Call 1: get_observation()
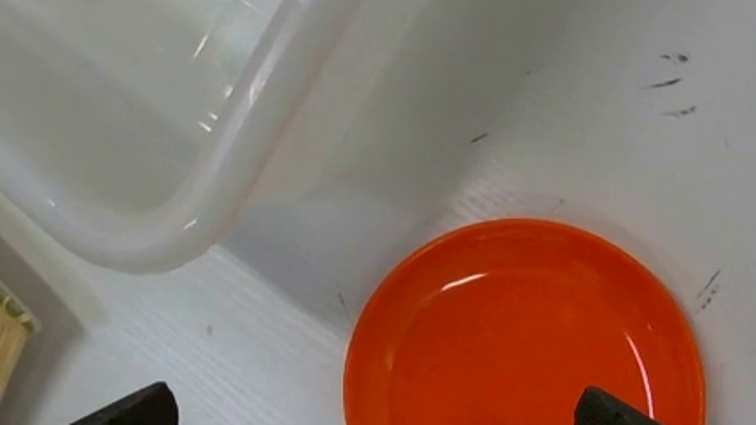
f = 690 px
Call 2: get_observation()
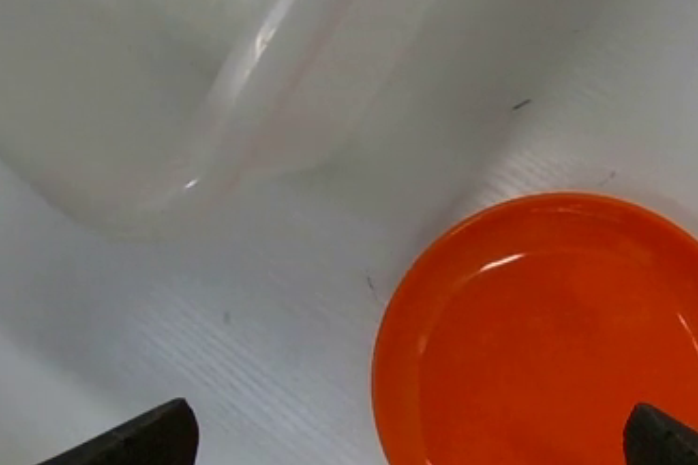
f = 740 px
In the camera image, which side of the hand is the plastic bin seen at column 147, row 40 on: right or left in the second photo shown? Left.
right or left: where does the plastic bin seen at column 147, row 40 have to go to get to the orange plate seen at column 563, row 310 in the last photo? Right.
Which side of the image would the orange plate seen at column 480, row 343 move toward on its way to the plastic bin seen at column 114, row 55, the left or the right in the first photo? Left.
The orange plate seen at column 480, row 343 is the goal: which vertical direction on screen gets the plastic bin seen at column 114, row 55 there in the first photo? Down.
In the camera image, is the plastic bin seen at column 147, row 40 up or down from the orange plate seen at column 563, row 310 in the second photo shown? Up.
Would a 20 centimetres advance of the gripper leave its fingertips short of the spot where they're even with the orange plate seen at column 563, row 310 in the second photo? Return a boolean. False
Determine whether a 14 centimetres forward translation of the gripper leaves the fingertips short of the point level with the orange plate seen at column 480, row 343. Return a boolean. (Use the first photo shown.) False
